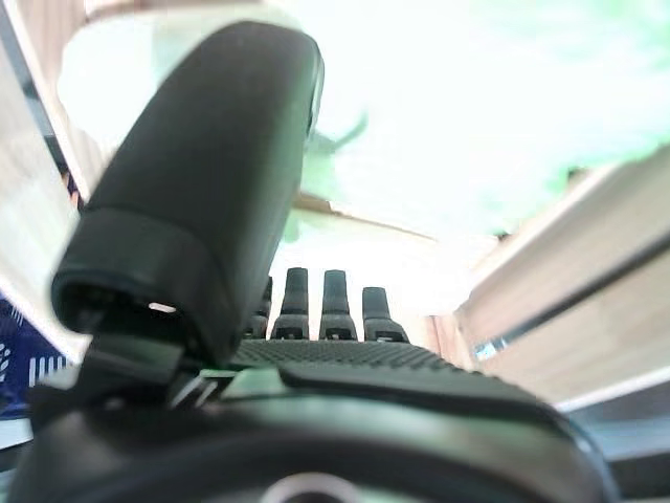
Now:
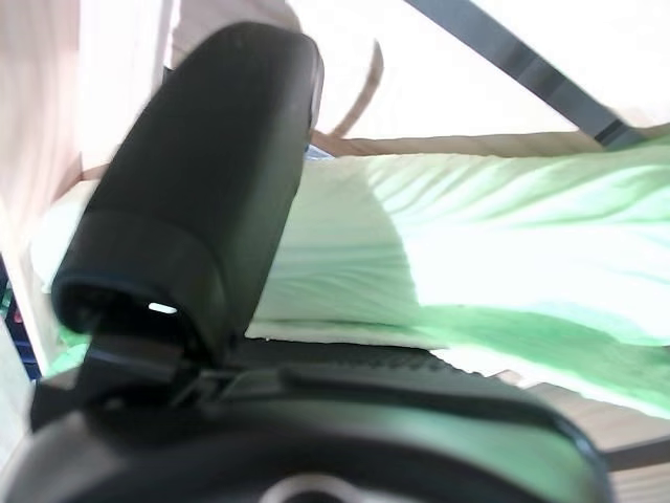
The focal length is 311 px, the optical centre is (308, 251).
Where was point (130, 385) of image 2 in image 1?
on the gripper
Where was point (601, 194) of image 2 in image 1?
out of view
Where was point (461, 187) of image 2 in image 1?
out of view
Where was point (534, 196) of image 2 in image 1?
out of view
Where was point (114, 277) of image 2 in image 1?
on the gripper
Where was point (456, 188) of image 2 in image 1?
out of view
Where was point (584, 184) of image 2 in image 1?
out of view
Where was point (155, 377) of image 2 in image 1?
on the gripper
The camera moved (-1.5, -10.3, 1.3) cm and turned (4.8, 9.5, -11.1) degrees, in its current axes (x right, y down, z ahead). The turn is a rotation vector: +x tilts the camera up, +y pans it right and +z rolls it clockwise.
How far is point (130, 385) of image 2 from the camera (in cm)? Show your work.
In image 1: it moves with the camera, so can't triangulate
Depth ≈ 4.9 cm
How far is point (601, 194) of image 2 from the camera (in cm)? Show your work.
In image 1: out of view, so can't triangulate
Depth ≈ 12.2 cm
